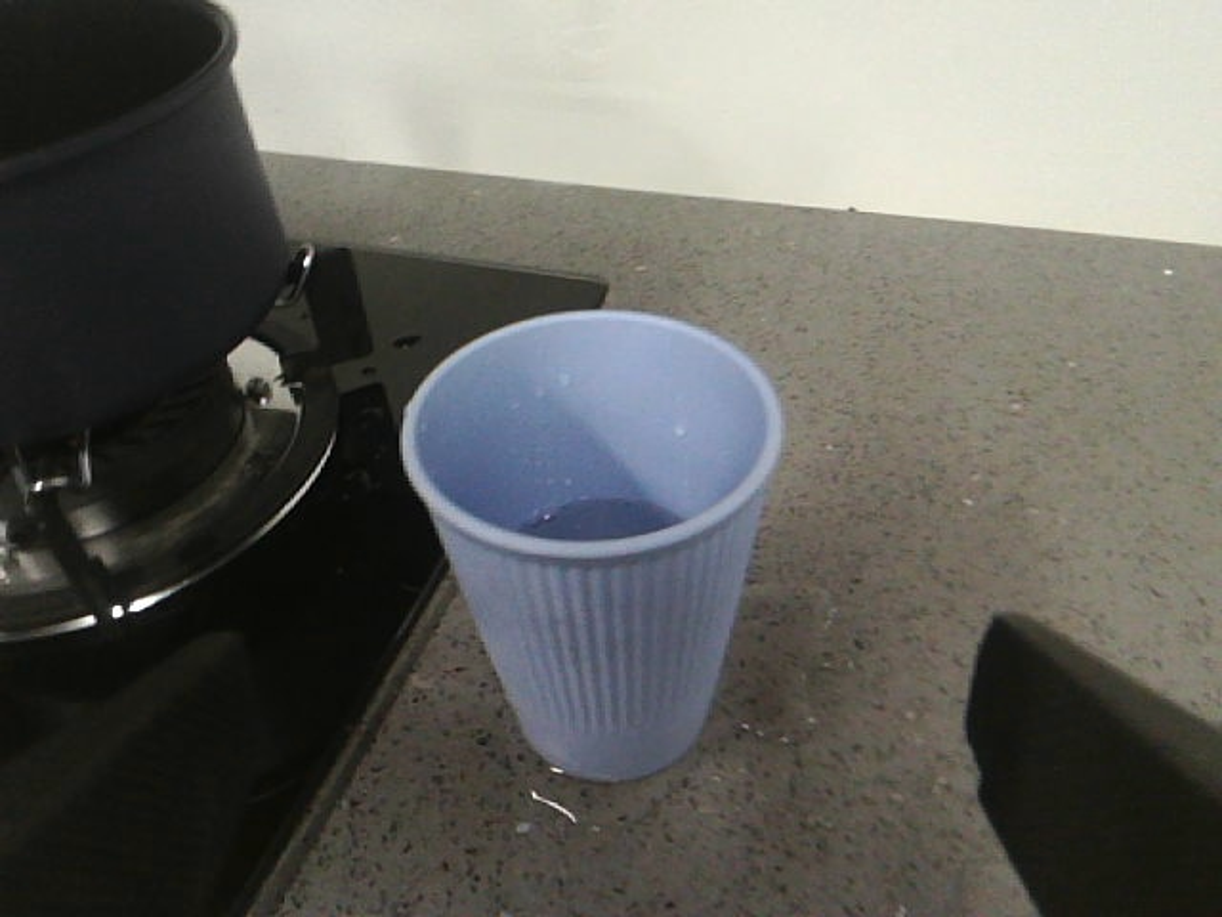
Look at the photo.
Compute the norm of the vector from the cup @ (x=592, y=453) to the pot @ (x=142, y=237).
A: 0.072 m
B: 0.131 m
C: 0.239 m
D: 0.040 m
B
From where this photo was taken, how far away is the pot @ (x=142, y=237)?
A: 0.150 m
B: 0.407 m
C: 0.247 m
C
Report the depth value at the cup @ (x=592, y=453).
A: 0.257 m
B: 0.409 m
A
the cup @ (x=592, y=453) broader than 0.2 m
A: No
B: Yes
A
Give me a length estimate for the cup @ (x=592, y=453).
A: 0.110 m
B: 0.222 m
A
